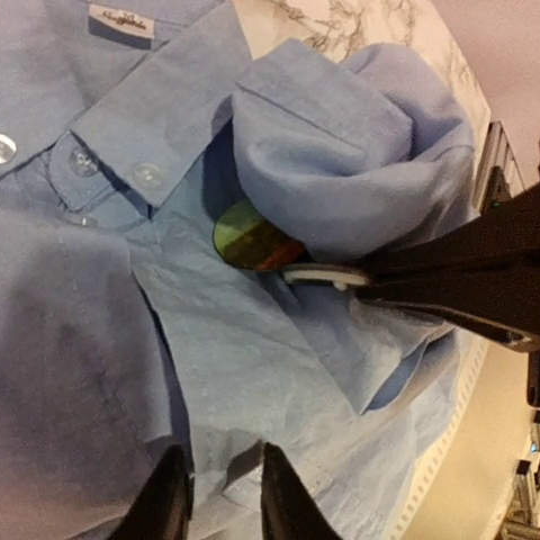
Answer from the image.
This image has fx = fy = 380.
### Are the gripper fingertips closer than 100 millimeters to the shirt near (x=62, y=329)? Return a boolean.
true

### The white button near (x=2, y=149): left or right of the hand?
left

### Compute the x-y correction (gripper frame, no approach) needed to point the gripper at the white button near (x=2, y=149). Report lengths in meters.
left 0.081 meters / up 0.075 meters

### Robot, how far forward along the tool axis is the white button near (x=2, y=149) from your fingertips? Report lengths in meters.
0.066 meters

